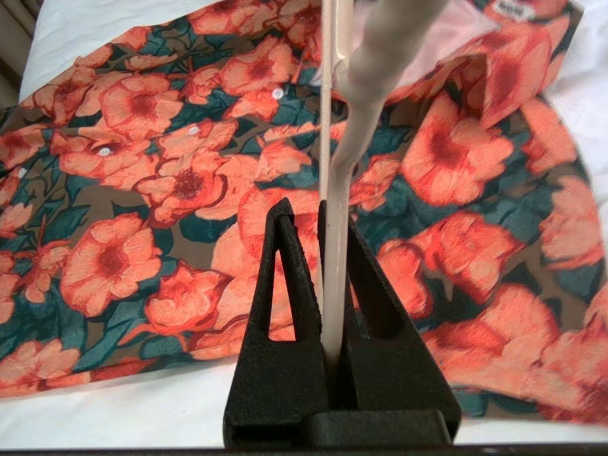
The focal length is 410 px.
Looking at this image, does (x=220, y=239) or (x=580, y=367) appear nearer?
(x=580, y=367)

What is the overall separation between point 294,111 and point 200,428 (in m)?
0.297

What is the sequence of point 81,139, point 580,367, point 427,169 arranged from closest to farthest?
point 580,367
point 427,169
point 81,139

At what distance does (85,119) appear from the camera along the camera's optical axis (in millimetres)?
477

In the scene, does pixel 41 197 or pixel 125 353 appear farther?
pixel 41 197

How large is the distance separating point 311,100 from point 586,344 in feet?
0.994

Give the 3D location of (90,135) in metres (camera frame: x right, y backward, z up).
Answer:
(-0.249, -0.460, 0.108)

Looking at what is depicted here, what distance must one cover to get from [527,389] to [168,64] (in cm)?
49.9

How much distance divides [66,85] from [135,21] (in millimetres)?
163

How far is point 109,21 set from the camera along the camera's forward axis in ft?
2.031

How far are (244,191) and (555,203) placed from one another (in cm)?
23.9

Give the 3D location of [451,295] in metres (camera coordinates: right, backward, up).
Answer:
(0.097, -0.275, -0.045)

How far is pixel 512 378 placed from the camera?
241mm

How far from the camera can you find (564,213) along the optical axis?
0.910 feet

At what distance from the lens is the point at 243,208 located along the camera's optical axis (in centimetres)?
35.9

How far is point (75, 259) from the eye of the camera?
37.3cm

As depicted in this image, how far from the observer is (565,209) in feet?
0.914

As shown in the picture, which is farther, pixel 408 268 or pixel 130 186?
pixel 130 186

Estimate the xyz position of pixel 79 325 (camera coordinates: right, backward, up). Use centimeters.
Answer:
(-19.0, -33.1, -8.3)

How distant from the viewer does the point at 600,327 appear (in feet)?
0.794

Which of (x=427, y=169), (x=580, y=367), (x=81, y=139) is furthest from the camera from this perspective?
(x=81, y=139)

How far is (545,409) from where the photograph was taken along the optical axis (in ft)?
0.761

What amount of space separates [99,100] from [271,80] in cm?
21.2
